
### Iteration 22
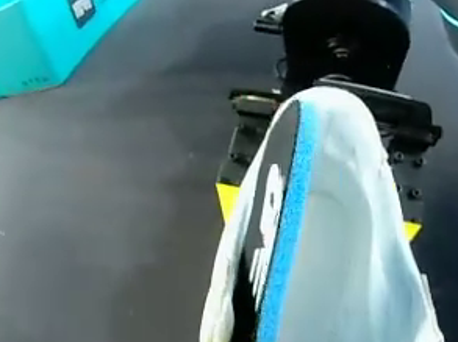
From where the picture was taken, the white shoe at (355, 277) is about 12 centimetres away.
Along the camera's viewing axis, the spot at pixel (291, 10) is 15 centimetres out.
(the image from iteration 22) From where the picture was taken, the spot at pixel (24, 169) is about 31 centimetres away.

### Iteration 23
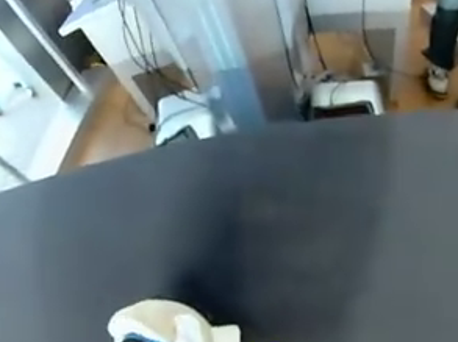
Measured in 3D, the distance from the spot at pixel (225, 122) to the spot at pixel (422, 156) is 60 centimetres.
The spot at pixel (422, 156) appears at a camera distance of 33 centimetres.
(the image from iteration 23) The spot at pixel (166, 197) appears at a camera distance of 40 centimetres.
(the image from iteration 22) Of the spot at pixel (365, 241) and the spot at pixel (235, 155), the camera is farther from the spot at pixel (235, 155).

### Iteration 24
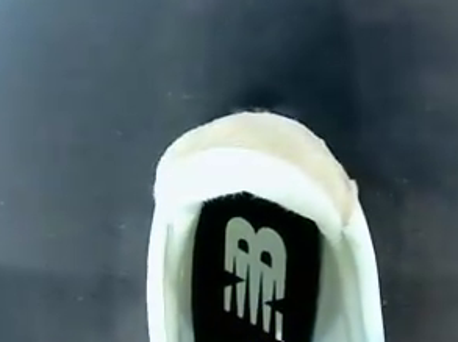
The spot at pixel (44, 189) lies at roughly 22 centimetres from the camera.
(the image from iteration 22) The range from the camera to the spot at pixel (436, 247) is 20 centimetres.
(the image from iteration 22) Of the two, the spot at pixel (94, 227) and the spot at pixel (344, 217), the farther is the spot at pixel (94, 227).
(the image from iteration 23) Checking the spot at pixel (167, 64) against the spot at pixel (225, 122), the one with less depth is the spot at pixel (225, 122).
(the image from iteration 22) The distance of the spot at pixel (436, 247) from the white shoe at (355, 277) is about 13 centimetres.
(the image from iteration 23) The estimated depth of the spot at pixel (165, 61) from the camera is 112 centimetres.
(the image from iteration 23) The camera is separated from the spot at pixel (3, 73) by 254 centimetres.
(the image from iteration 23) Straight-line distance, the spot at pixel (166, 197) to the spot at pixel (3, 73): 316 centimetres.
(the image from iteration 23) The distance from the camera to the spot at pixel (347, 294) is 28 centimetres.
